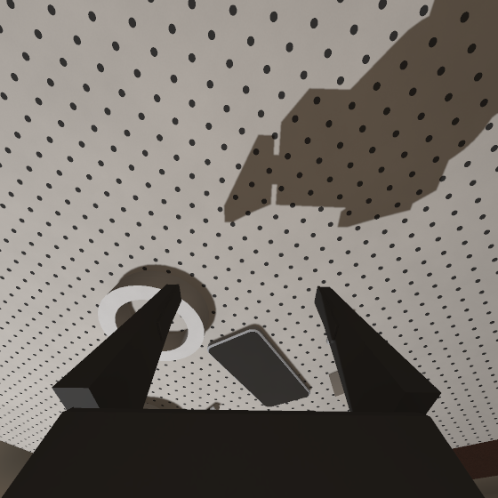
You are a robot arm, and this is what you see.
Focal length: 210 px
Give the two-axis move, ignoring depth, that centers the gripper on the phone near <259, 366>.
Right 0.5 inches; down 6.6 inches
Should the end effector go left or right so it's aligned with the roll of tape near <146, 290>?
Left
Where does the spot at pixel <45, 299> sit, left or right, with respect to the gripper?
Left
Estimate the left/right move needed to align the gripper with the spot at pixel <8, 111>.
Left 6.9 inches
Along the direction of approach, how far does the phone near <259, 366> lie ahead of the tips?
2.6 inches
